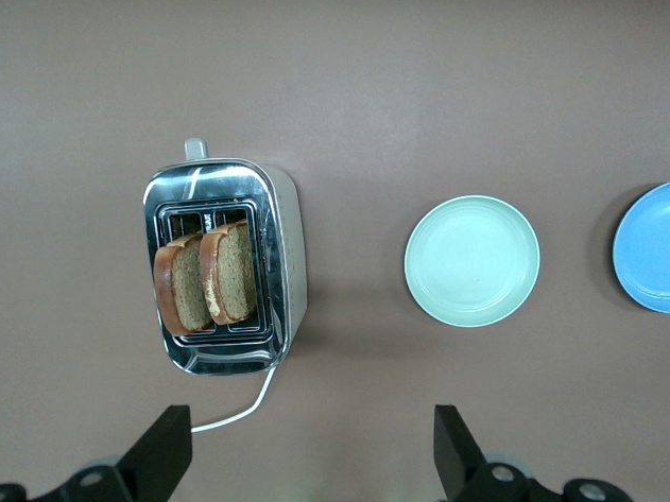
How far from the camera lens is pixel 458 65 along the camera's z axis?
1.900ft

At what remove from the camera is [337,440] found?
2.239 ft

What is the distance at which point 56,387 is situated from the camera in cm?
69.7

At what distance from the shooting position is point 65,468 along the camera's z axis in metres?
0.722

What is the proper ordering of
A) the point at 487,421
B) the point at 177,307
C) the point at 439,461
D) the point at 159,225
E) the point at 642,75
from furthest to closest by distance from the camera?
1. the point at 487,421
2. the point at 642,75
3. the point at 159,225
4. the point at 177,307
5. the point at 439,461

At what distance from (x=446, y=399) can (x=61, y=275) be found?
0.655m

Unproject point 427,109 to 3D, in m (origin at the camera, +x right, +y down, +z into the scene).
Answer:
(0.133, -0.203, 0.591)

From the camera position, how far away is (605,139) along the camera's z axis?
58.2cm

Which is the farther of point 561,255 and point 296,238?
point 561,255

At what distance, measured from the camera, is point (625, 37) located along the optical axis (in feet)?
1.839

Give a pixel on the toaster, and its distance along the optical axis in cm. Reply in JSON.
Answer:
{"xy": [288, 252], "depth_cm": 49.4}

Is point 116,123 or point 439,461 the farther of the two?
point 116,123

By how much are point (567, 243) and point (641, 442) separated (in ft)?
1.164

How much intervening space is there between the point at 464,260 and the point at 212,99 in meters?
0.444

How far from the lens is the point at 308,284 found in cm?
64.2

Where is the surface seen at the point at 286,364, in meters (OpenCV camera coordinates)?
(-0.079, 0.184, 0.666)

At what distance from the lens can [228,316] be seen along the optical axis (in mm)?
432

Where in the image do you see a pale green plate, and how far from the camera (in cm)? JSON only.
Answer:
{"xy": [471, 262], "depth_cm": 61.7}

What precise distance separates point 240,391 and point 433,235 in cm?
40.2
